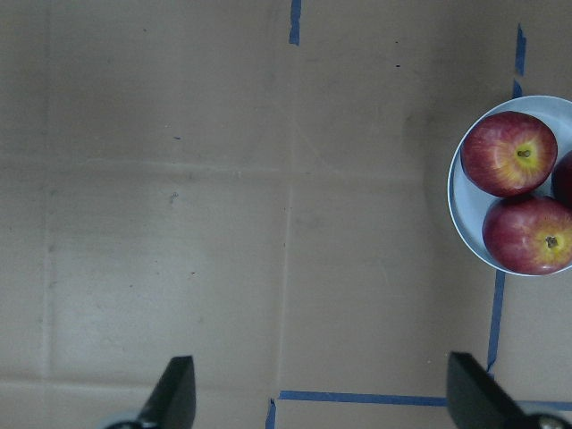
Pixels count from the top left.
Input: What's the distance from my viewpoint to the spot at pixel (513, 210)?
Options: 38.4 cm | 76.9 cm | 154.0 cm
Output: 38.4 cm
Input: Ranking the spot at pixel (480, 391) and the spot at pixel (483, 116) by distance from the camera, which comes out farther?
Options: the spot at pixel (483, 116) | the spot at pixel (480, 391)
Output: the spot at pixel (483, 116)
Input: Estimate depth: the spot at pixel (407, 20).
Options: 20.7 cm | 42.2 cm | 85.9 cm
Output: 42.2 cm
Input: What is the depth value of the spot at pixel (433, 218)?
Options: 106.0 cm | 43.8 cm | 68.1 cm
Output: 43.8 cm
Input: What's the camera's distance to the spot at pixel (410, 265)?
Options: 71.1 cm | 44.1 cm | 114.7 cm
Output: 44.1 cm
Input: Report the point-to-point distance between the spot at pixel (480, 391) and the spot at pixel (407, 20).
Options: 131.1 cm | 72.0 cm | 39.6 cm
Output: 39.6 cm
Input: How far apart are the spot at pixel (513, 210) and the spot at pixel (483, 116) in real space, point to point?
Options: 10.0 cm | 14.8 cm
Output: 10.0 cm
